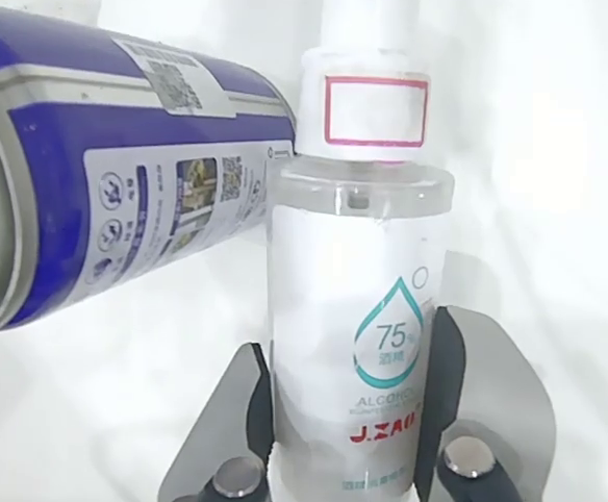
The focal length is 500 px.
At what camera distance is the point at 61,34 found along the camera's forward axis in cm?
8.0

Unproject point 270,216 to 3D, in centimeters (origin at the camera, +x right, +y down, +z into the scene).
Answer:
(-0.7, -0.6, 10.0)

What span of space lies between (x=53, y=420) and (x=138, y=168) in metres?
0.17

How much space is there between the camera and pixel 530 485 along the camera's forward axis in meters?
0.08

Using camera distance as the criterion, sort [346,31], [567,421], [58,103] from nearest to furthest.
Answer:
1. [58,103]
2. [346,31]
3. [567,421]

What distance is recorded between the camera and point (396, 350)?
0.10m

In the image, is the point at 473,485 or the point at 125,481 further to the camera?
the point at 125,481

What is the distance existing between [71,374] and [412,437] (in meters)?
0.15

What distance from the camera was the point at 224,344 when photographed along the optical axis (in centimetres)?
17.1

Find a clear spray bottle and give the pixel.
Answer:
[352, 278]

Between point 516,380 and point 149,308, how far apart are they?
12.9 centimetres

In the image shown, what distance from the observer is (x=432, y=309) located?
10.1 cm

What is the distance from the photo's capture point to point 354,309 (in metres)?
0.09

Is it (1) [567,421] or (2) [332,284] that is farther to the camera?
(1) [567,421]

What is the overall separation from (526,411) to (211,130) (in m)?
0.08

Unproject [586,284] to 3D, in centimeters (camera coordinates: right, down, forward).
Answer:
(7.4, 0.9, 12.6)

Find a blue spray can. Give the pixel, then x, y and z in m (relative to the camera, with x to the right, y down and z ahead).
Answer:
[135,121], at (-0.026, -0.019, 0.082)

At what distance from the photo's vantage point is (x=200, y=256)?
0.544ft

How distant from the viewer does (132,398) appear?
193 mm
